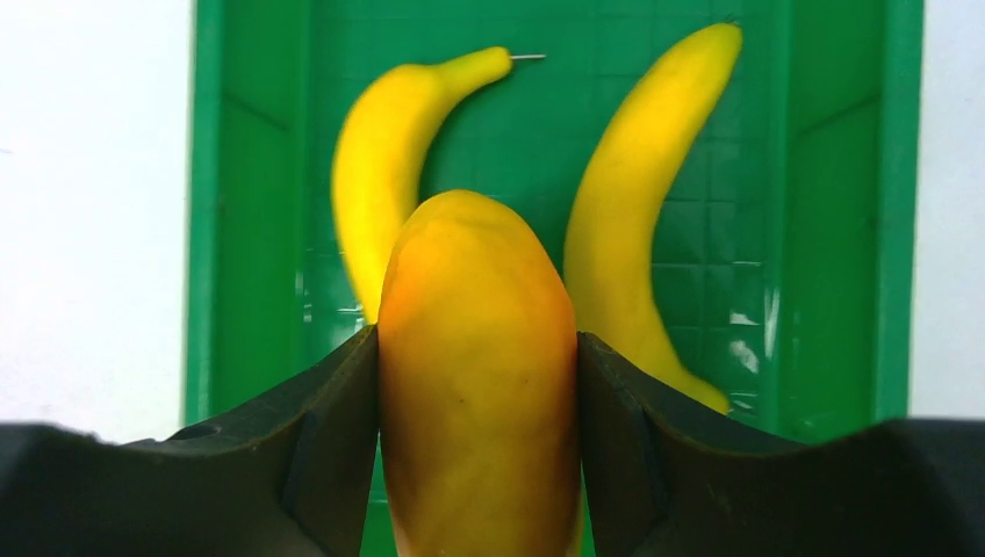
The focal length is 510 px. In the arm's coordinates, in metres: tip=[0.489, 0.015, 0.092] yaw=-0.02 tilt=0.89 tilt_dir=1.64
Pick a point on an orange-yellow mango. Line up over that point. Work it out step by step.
Orange-yellow mango: at (477, 371)
Where the gripper would land: (478, 339)
Gap right in the picture ≈ 0.005 m
Gap up in the picture ≈ -0.002 m
Picture right, in the arm's axes = (cos(yaw), sin(yaw)) = (cos(-0.02), sin(-0.02)) = (1.000, -0.020)
Picture up, in the arm's axes = (-sin(yaw), cos(yaw)) = (0.020, 1.000)
Move = gap right · picture right + gap up · picture up = 0.005 · (1.000, -0.020) + (-0.002) · (0.020, 1.000) = (0.005, -0.002) m
Target = tip + move = (0.489, 0.015) + (0.005, -0.002) = (0.494, 0.013) m
Distance to move = √(0.005² + (-0.002)²) = 0.005 m
Lined up to begin with (within 0.02 m)? 0.005 < 0.02, so yes
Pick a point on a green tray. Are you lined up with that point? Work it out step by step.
Green tray: at (250, 209)
Where the gripper would land: (478, 339)
Gap right in the picture ≈ -0.094 m
Gap up in the picture ≈ 0.045 m
Picture right, in the arm's axes = (cos(yaw), sin(yaw)) = (cos(-0.02), sin(-0.02)) = (1.000, -0.020)
Picture up, in the arm's axes = (-sin(yaw), cos(yaw)) = (0.020, 1.000)
Move = gap right · picture right + gap up · picture up = -0.094 · (1.000, -0.020) + 0.045 · (0.020, 1.000) = (-0.093, 0.047) m
Target = tip + move = (0.489, 0.015) + (-0.093, 0.047) = (0.396, 0.062) m
Distance to move = √((-0.093)² + 0.047²) = 0.104 m
Lined up (within 0.02 m)? 0.104 ≥ 0.02, so no
